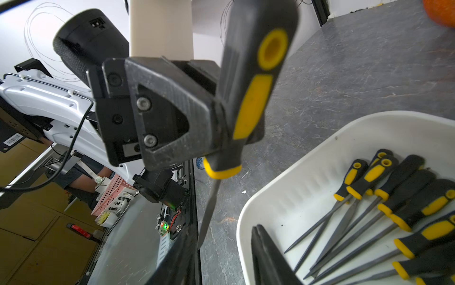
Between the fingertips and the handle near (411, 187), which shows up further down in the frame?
The fingertips
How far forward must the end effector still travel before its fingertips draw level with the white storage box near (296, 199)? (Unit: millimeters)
122mm
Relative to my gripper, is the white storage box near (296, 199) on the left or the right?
Right
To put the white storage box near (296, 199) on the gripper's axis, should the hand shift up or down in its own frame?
Down
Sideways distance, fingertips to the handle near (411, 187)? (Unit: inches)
7.9in to the right
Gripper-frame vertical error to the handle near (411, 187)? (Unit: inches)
1.2in down
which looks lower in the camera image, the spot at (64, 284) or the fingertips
The spot at (64, 284)
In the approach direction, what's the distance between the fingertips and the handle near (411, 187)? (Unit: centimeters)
7.1cm
